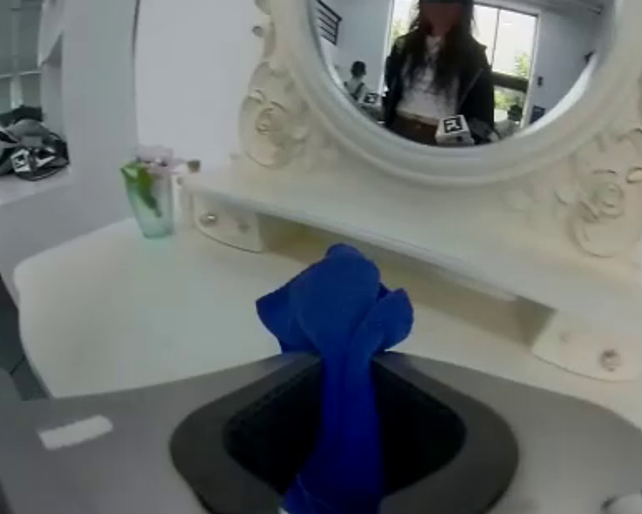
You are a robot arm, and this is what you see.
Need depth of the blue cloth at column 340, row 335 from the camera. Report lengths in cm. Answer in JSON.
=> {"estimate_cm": 10.6}
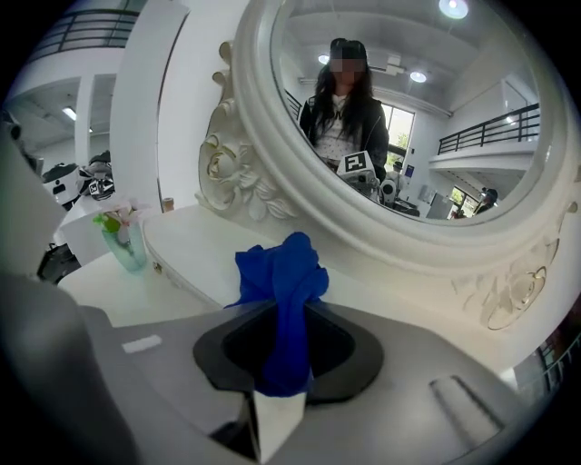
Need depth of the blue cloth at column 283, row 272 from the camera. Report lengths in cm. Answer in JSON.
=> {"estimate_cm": 11.0}
